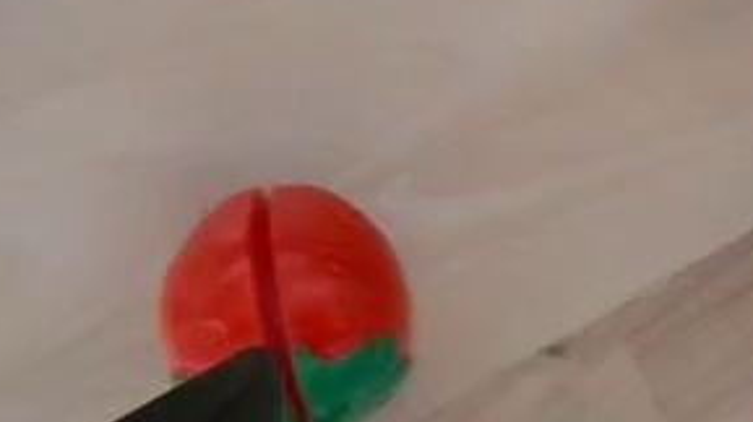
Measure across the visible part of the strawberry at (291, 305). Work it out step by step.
True size: about 4.4 cm
Edges: (184, 245), (407, 370)
Apparent size = sqrt((407 - 184)^2 + (370 - 245)^2) = 256 px
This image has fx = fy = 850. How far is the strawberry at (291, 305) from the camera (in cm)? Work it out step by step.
Depth = focal length * true size / apparent size = 850 * 4.4 / 256 = 14.6 cm
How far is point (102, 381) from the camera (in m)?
0.167
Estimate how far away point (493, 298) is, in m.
0.181
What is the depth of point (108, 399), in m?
0.167
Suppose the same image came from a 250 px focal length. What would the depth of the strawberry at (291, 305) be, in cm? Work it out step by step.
Depth = focal length * true size / apparent size = 250 * 4.4 / 256 = 4.3 cm
